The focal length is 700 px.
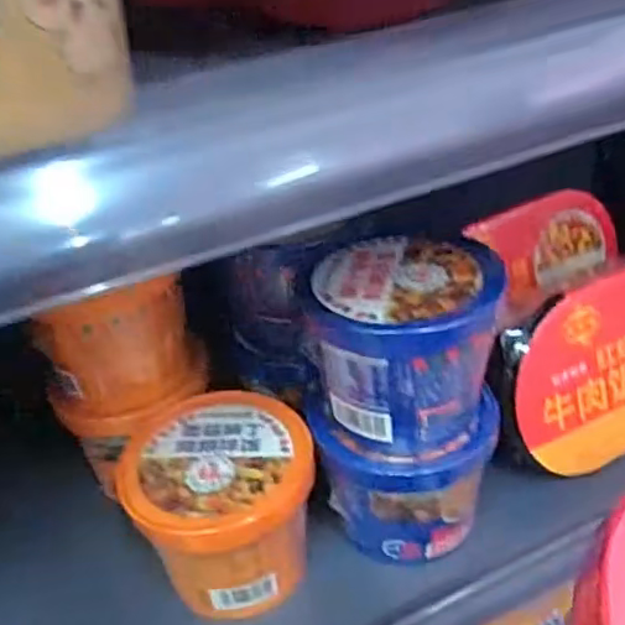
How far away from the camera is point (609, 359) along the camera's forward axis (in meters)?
0.48

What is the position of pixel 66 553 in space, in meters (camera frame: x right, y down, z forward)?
(-0.185, 0.181, 0.515)

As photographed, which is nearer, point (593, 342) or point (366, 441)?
point (366, 441)

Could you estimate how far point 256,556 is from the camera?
397 millimetres

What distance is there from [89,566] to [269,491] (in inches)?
8.35

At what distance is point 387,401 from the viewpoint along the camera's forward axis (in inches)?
14.96

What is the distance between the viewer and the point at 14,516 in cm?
50.2

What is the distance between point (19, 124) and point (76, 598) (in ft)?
1.37

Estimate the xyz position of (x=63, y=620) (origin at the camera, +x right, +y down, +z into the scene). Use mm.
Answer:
(-184, 227, 506)

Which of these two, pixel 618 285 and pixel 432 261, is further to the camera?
pixel 618 285

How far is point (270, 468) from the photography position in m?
0.40

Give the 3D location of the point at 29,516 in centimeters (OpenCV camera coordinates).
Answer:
(-21.0, 15.2, 50.7)

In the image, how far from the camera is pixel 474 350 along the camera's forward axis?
1.234 ft

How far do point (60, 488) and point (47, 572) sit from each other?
0.06 meters

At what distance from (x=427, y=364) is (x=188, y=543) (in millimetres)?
165

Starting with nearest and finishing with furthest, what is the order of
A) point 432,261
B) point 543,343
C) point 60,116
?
point 60,116
point 432,261
point 543,343

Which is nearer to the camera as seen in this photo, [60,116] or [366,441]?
[60,116]

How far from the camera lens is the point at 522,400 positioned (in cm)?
45.9

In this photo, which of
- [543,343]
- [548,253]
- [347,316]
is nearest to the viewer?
[347,316]

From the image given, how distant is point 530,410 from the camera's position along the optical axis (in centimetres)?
46.4

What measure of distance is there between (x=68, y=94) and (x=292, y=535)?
0.29 metres

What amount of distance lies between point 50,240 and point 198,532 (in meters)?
0.21

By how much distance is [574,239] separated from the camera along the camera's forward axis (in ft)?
2.04
